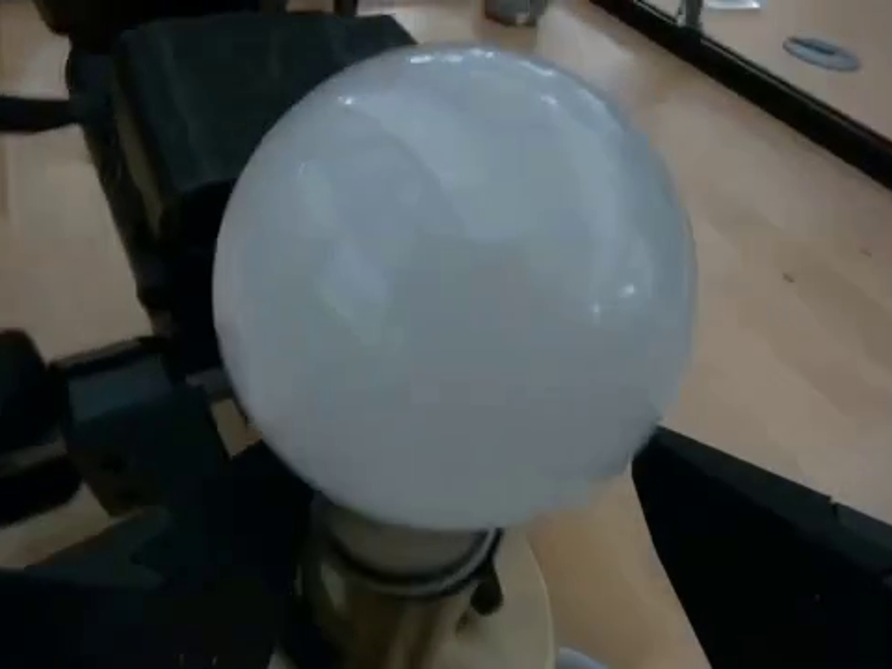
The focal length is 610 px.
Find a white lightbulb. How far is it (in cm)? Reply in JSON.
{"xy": [454, 268], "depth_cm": 6.4}
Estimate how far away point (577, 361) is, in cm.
6.7
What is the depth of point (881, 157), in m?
0.411
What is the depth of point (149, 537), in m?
0.064
